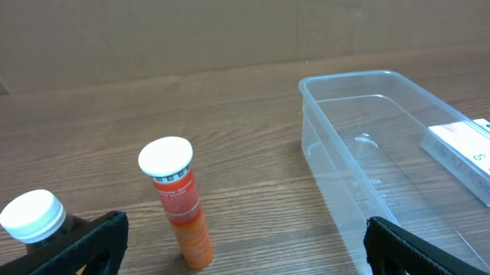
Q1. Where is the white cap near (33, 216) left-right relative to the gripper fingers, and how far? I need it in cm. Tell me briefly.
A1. About 13 centimeters to the left, I think.

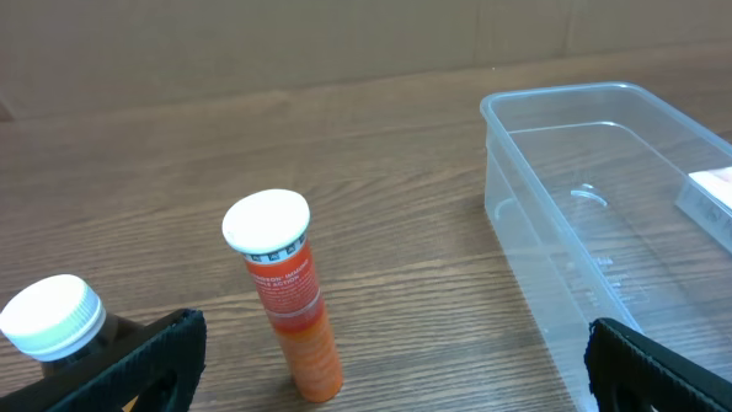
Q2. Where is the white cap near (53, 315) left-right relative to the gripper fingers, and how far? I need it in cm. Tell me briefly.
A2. About 14 centimeters to the left, I think.

